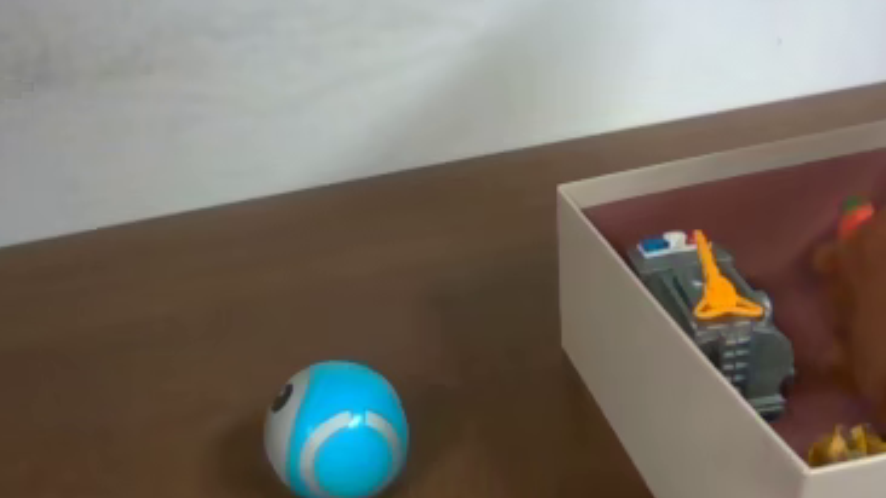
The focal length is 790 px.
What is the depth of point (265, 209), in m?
0.606
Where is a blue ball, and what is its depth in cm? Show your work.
Position in the image: (335, 414)
Opposite edges: (265, 433), (407, 433)
Size in pixels = 407 − 265 = 142 px
Real size ≈ 5.7 cm
Distance from the camera = focal length × real size ÷ size in pixels = 790 × 5.7 ÷ 142 = 31.7 cm
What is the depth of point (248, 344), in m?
0.450
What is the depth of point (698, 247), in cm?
33.2
